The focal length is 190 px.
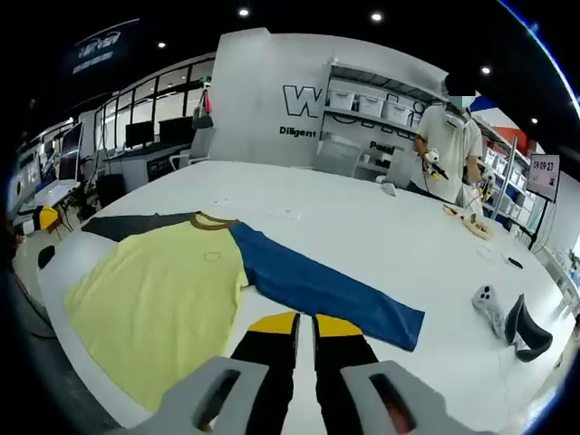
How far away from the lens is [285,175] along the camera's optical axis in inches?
34.88

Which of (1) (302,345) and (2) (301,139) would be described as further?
(2) (301,139)

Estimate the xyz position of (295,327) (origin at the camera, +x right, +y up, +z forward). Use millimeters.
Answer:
(-3, -50, 87)

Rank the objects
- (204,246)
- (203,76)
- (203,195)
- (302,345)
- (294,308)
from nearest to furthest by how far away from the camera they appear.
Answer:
(302,345)
(294,308)
(204,246)
(203,195)
(203,76)

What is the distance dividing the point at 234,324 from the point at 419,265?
0.41 metres

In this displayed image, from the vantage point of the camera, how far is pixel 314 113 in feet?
7.47

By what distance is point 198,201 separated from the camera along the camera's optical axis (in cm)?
53.5

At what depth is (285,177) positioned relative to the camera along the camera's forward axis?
861 millimetres

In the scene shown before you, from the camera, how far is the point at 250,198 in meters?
0.59

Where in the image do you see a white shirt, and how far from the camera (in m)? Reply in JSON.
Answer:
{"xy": [449, 145], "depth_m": 0.846}

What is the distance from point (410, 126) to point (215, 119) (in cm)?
284.7

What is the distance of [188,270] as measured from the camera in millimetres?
290

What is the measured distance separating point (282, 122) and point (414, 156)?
177.4 cm

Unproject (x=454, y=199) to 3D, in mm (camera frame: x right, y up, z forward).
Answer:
(1019, 186, 972)

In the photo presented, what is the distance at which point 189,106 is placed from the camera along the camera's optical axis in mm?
2685

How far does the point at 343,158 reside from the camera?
1800mm

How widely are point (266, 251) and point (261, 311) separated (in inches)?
5.50

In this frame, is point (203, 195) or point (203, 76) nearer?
point (203, 195)
